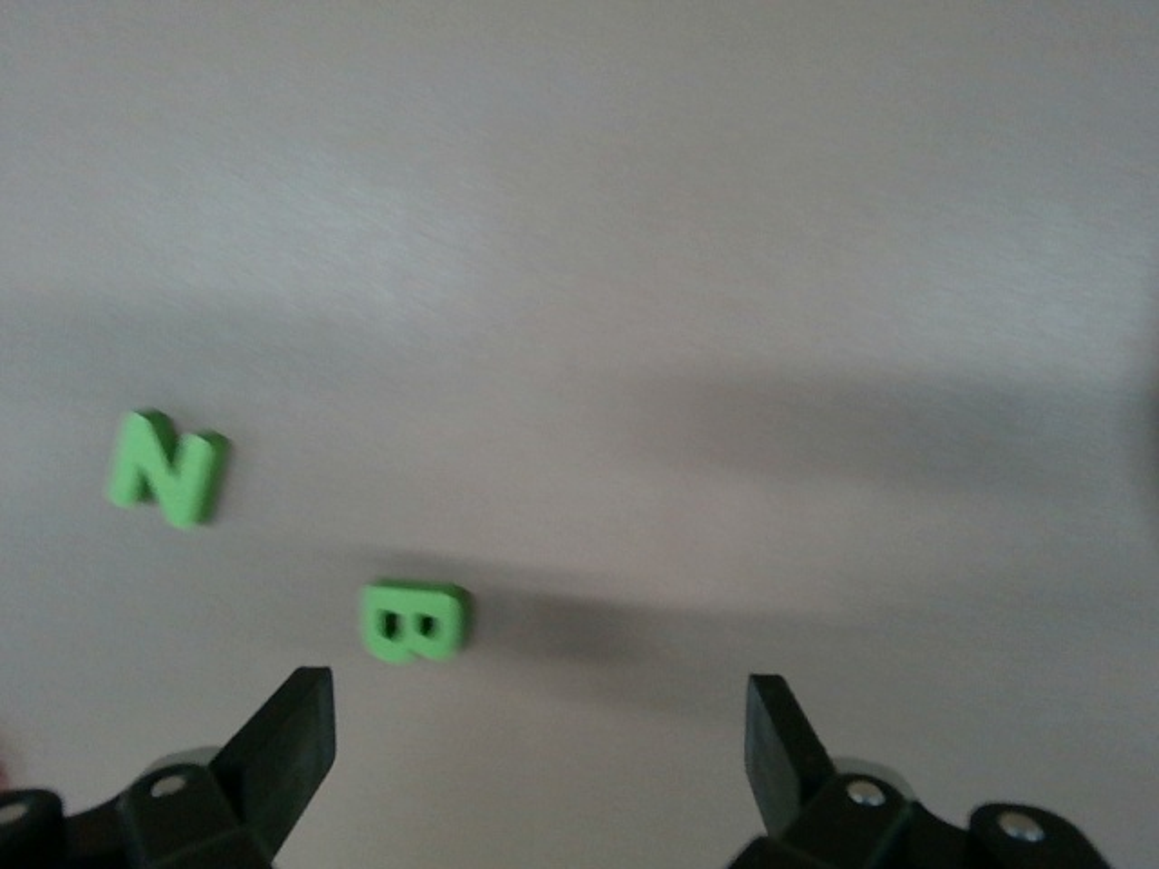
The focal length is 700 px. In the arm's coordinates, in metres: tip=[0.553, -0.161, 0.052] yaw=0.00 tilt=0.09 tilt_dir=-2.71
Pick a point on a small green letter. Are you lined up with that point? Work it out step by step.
Small green letter: pixel (163, 469)
Where the gripper would land: (568, 615)
Gap right in the picture ~ -0.126 m
Gap up in the picture ~ 0.048 m
Picture right, in the arm's axes = (cos(yaw), sin(yaw)) = (cos(0.00), sin(0.00)) = (1.000, 0.000)
Picture up, in the arm's axes = (-sin(yaw), cos(yaw)) = (0.000, 1.000)
Move = gap right * picture right + gap up * picture up = -0.126 * (1.000, 0.000) + 0.048 * (0.000, 1.000) = (-0.126, 0.048) m
Goal = tip + move = (0.553, -0.161) + (-0.126, 0.048) = (0.427, -0.113) m
Distance to move = sqrt((-0.126)**2 + 0.048**2) = 0.135 m
Lined up (within 0.02 m)? 0.135 >= 0.02, so no
